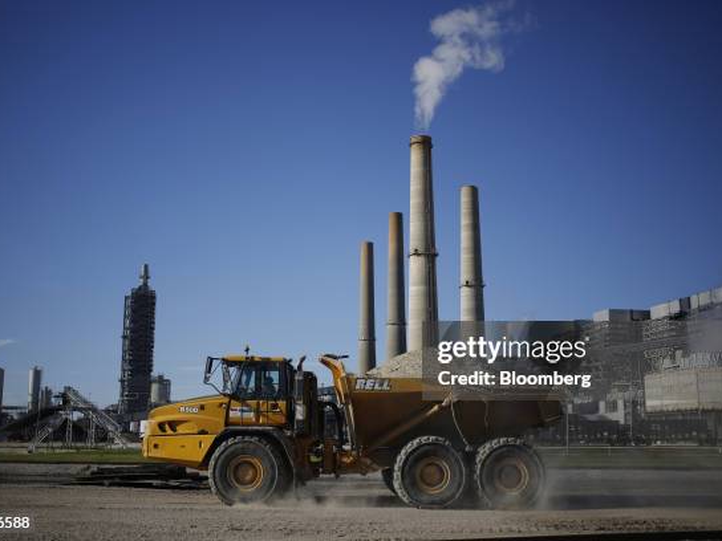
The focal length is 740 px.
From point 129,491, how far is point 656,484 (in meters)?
13.6

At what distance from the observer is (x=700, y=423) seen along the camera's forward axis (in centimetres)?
5591

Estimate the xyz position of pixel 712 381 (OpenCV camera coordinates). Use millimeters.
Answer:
(26543, 8387, 56715)

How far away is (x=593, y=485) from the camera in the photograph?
65.0 ft

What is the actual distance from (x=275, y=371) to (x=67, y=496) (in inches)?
201

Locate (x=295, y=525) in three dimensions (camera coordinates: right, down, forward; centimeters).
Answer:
(-103, 401, 1166)

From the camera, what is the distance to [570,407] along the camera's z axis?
57.4 metres

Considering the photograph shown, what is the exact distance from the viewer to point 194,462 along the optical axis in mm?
14138

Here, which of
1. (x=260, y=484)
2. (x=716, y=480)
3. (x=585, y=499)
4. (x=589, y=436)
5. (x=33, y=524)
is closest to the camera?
(x=33, y=524)

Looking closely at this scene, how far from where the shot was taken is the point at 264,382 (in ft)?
47.8

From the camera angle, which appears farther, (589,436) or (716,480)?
(589,436)

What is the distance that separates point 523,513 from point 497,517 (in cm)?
88

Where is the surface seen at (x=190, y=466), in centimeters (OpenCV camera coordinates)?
(-329, 377, 1429)

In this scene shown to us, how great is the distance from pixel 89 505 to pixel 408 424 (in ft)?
20.4

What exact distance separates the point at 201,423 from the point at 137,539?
4.22m

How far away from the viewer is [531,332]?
58786 millimetres

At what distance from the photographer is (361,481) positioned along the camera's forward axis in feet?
69.9

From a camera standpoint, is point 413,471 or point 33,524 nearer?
point 33,524

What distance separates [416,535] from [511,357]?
345 inches

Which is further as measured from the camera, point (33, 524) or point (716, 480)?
point (716, 480)

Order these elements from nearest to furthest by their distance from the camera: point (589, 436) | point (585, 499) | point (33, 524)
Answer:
point (33, 524)
point (585, 499)
point (589, 436)

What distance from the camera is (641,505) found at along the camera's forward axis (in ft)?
50.2

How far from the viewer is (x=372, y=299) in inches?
2752
